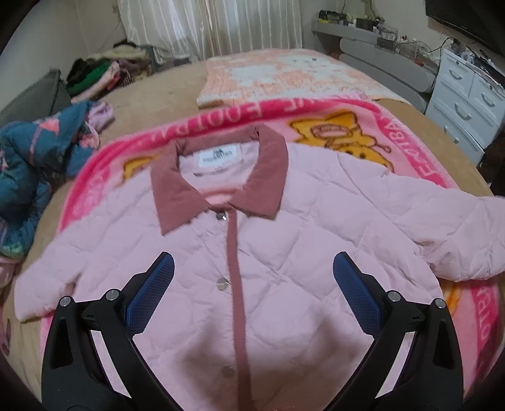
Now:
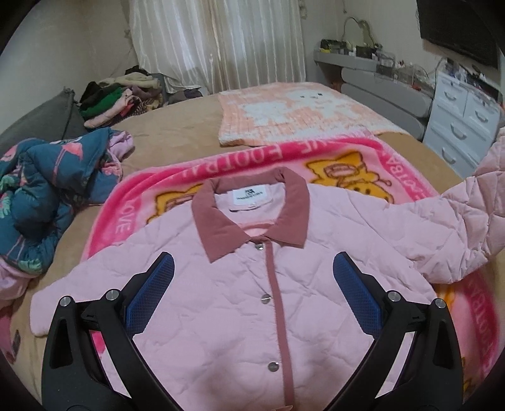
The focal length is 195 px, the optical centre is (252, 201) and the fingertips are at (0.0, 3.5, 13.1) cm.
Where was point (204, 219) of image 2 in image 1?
[162, 184]
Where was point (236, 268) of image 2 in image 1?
[190, 243]
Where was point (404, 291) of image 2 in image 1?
[406, 288]
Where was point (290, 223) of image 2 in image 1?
[261, 187]
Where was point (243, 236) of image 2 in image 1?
[202, 203]
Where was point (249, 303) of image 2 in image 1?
[202, 289]
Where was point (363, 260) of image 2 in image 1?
[354, 239]
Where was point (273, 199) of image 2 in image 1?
[243, 159]
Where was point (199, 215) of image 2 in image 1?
[157, 179]
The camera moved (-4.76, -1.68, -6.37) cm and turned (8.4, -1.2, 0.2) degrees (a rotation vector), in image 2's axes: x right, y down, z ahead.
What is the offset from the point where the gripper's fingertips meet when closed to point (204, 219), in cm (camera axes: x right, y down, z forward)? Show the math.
In image 1: (162, 184)
Lens distortion: too large to triangulate
Estimated depth ≈ 34.6 cm
Right of the camera = (x − centre x) × depth / focal length = (204 − 252) × 34.6 / 195 = -8.5 cm
Down from the camera = (y − centre y) × depth / focal length = (219 − 201) × 34.6 / 195 = 3.2 cm
Offset = (right, down, depth) − fingertips = (-8.5, 3.2, 34.6) − (0.0, 3.5, 13.1) = (-8.5, -0.3, 21.5) cm
Between the fingers? no
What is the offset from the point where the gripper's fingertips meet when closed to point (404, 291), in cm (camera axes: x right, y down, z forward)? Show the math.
In image 1: (406, 288)
Lens distortion: too large to triangulate
Estimated depth ≈ 19.2 cm
Right of the camera ≈ 21.9 cm
Down from the camera ≈ 13.0 cm
Offset = (right, down, depth) − fingertips = (21.9, 13.0, 19.2) − (0.0, 3.5, 13.1) = (21.9, 9.5, 6.1) cm
Between the fingers? no
